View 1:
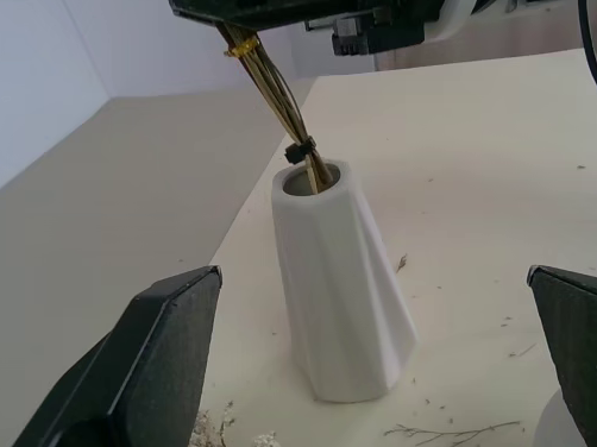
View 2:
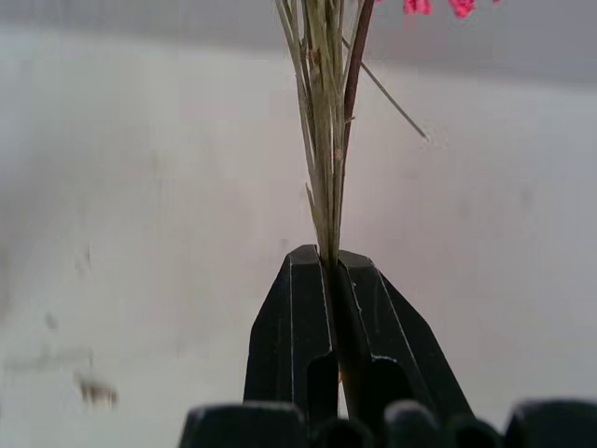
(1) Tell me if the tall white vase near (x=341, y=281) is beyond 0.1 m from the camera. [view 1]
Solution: Yes
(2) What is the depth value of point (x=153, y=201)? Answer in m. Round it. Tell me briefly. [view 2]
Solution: The camera depth at point (x=153, y=201) is 0.19 m.
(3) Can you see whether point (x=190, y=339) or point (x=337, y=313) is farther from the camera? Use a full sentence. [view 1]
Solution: Looking at point (x=190, y=339) and point (x=337, y=313), the one further back is point (x=337, y=313).
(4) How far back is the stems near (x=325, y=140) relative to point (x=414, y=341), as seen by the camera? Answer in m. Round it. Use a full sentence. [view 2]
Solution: Relative to the camera, the stems near (x=325, y=140) are deeper than point (x=414, y=341) by 0.02 m.
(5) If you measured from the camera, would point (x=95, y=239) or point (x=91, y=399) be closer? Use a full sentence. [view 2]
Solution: Of point (x=95, y=239) and point (x=91, y=399), the lower depth value goes to point (x=91, y=399).
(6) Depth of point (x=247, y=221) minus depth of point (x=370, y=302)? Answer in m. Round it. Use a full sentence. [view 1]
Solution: Point (x=247, y=221) is more remote from the camera than point (x=370, y=302) by 0.23 m.
